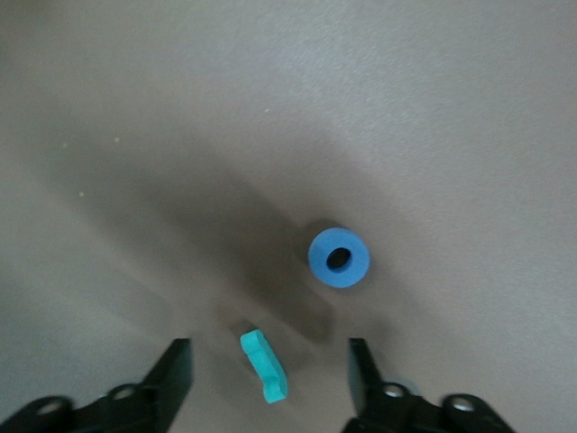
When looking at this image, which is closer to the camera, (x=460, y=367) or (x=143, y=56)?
(x=143, y=56)

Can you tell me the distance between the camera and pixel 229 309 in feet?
0.528

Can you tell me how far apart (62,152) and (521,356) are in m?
0.226

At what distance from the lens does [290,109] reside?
14.0cm

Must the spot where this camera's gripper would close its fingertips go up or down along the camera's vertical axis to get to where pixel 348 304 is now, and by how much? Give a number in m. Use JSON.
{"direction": "up", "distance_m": 0.024}

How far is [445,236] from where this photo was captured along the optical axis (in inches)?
5.96

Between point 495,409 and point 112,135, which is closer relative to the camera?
point 112,135

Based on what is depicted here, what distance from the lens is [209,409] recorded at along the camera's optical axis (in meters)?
0.174

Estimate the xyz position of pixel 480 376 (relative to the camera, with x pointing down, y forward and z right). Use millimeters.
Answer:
(75, 167, 92)

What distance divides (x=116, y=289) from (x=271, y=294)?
0.071 meters

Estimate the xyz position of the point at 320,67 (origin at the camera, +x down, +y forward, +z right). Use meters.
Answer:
(-0.060, 0.136, 0.011)

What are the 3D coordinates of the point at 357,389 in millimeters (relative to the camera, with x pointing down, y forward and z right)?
(63, 130, 25)

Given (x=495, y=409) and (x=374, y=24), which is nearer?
(x=374, y=24)

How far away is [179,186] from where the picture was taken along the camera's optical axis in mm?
148

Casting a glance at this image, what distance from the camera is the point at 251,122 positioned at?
141 millimetres

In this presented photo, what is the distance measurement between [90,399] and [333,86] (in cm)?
18.8

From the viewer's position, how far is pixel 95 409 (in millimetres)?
110

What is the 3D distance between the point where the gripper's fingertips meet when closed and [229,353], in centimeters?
1.9

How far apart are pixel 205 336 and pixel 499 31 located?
0.583 feet

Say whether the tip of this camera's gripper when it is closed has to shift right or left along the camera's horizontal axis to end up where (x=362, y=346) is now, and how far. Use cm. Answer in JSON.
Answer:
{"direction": "right", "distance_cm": 4.0}

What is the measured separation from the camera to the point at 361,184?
5.77 inches

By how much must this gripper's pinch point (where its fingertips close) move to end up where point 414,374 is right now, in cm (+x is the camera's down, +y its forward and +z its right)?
(1.2, 0.3, 7.0)

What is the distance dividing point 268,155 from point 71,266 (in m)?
0.102

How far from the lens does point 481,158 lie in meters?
0.143

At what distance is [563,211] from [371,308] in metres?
0.091
